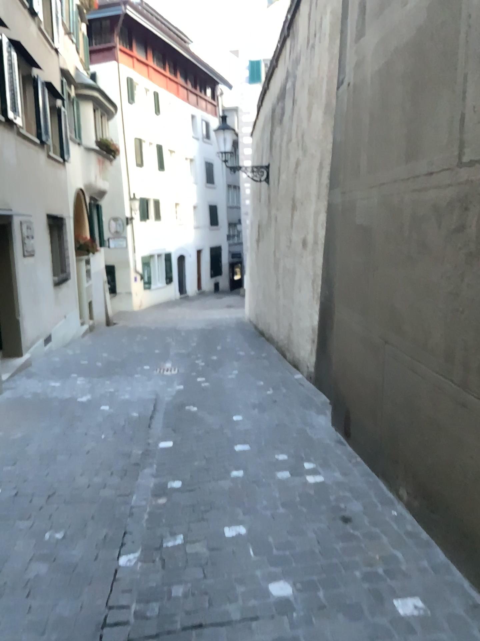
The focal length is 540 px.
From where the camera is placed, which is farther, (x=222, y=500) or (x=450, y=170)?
(x=222, y=500)

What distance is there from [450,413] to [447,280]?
1.87 feet

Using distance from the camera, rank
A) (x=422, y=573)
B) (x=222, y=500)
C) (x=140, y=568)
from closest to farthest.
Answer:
1. (x=422, y=573)
2. (x=140, y=568)
3. (x=222, y=500)

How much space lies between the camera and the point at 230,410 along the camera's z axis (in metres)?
4.86

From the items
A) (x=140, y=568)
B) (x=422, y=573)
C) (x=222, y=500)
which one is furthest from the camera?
(x=222, y=500)

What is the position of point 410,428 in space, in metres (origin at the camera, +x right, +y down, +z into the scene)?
(0.88, 0.59, 2.76)

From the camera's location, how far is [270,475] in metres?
3.38

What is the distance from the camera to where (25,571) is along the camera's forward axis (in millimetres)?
2367

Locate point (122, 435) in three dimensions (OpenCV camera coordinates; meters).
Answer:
(-0.93, 0.98, 4.32)

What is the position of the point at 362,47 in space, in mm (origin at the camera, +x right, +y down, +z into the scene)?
(811, -1744, 3531)

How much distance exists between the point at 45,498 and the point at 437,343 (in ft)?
7.67

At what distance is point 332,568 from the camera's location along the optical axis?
89.6 inches

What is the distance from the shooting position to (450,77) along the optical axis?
2254mm

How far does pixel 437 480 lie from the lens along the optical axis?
244cm

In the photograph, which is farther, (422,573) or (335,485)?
(335,485)

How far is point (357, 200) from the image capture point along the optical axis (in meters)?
3.60

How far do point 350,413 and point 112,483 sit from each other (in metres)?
1.72

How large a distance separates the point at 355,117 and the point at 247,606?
3014mm

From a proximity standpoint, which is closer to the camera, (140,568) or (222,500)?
(140,568)

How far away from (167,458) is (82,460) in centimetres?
59

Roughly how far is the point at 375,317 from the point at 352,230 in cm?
75

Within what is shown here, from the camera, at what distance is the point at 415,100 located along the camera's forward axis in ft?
8.67

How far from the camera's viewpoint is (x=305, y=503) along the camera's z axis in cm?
295
